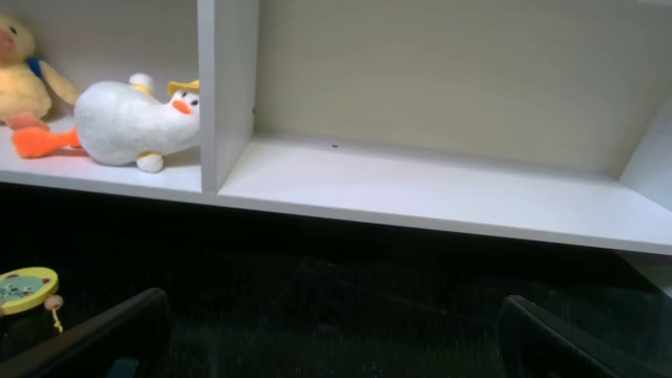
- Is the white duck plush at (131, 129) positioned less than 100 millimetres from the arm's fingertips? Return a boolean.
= false
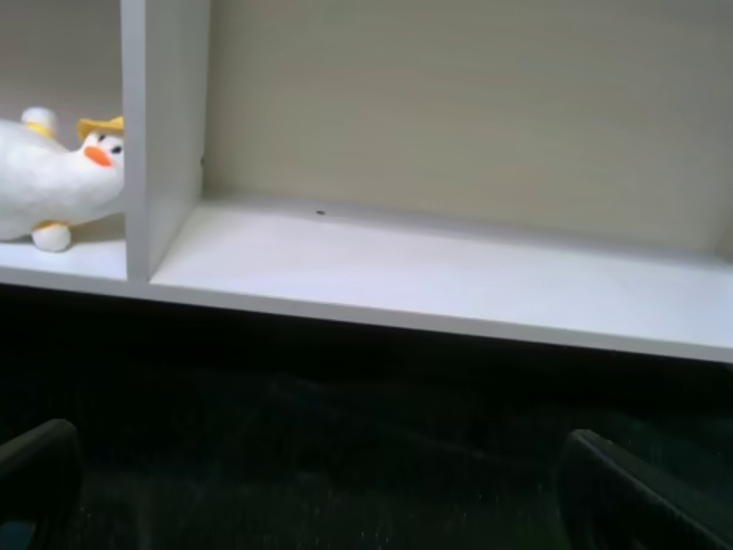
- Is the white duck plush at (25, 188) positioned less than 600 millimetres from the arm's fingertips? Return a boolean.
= true
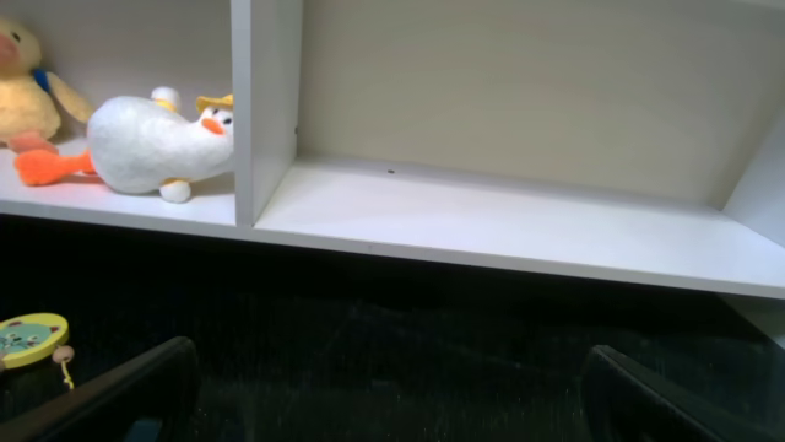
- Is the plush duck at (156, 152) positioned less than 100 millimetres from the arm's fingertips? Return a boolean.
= false
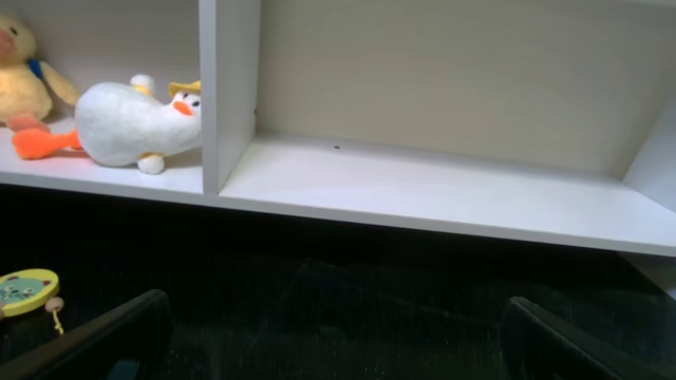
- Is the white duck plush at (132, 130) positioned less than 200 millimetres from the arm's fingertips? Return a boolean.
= false
